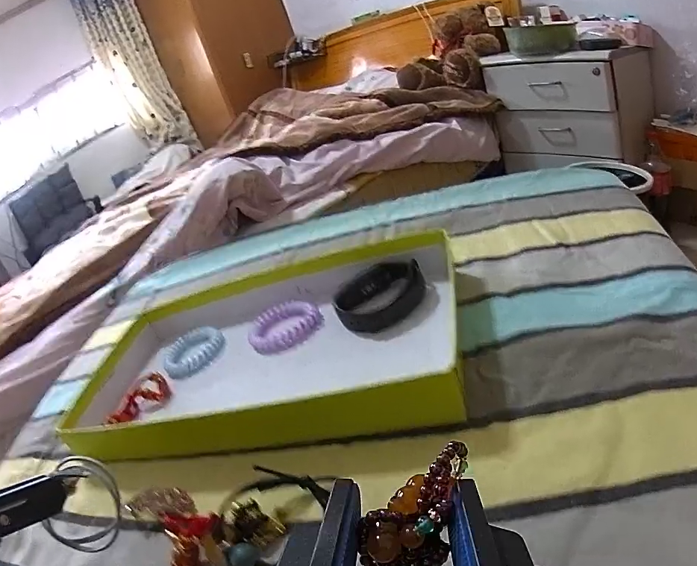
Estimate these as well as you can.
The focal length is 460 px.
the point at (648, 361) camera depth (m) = 0.190
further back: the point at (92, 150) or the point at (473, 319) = point at (92, 150)
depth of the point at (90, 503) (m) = 0.243
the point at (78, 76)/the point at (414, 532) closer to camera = point at (414, 532)
